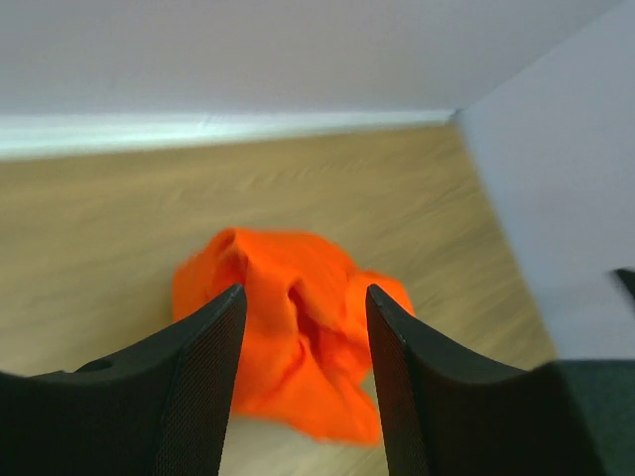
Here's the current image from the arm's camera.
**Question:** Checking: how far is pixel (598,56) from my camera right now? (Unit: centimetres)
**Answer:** 62.2cm.

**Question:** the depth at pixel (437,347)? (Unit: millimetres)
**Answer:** 85mm.

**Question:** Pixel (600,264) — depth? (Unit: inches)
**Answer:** 27.0in.

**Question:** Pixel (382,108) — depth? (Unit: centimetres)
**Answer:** 64.8cm.

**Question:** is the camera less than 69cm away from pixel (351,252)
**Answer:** Yep.

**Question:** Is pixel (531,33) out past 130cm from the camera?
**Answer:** Nope.

